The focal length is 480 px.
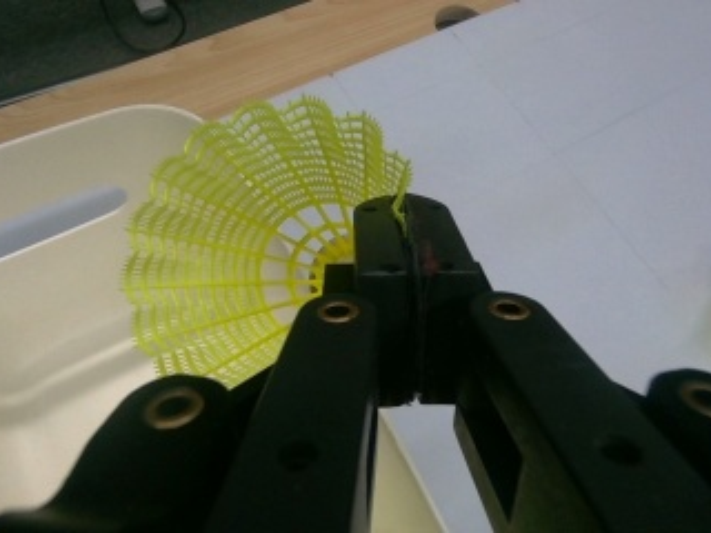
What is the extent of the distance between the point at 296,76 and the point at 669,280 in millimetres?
334

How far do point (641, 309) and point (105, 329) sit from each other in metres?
0.362

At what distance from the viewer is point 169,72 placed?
0.406 m

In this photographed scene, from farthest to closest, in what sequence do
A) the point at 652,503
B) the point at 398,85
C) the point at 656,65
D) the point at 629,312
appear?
the point at 656,65, the point at 398,85, the point at 629,312, the point at 652,503

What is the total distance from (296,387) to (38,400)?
291mm

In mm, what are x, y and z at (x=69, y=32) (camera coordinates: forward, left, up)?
(1214, 709, 583)

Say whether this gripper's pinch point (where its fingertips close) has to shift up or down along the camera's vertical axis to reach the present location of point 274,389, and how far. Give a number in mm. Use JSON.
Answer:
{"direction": "down", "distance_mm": 21}

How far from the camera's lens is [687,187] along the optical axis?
1.253 feet

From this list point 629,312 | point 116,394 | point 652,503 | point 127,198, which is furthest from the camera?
point 629,312

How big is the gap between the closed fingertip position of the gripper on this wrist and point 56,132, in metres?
0.154

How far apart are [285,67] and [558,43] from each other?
248 millimetres

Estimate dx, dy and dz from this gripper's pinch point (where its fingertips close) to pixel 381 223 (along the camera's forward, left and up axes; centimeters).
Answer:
(0.7, 0.2, 0.6)

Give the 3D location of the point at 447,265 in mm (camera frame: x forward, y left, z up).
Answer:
(92, -18, 0)

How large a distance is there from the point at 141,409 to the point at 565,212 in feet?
1.188

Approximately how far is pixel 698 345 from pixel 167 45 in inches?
50.52

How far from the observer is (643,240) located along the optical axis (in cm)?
36.0

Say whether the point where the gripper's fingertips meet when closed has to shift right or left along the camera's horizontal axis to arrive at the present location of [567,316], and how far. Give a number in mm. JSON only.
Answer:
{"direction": "right", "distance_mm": 141}

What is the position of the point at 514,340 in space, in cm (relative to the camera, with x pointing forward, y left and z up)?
(7.1, -2.4, -1.1)

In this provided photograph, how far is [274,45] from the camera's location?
417 mm

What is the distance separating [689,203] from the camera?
14.82 inches

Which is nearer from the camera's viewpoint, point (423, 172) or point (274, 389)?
point (274, 389)

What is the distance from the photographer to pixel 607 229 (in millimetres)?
362

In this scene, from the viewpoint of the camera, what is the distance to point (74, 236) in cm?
24.0

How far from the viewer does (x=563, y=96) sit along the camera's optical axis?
408 millimetres

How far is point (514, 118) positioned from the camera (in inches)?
15.56

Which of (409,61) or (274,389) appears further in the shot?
(409,61)
